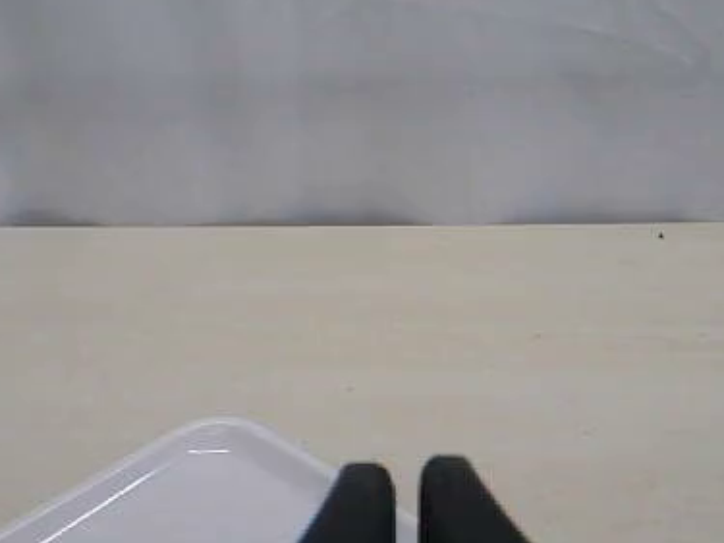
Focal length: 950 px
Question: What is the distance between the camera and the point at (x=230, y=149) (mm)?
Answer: 725 millimetres

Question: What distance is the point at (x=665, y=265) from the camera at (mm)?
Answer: 638 millimetres

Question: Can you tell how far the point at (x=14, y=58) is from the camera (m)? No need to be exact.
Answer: 0.70 metres

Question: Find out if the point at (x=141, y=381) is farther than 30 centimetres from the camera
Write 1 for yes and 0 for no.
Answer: 1

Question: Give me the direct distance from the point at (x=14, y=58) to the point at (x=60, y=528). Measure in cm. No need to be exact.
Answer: 41 centimetres

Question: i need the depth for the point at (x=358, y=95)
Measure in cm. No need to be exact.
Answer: 69 centimetres

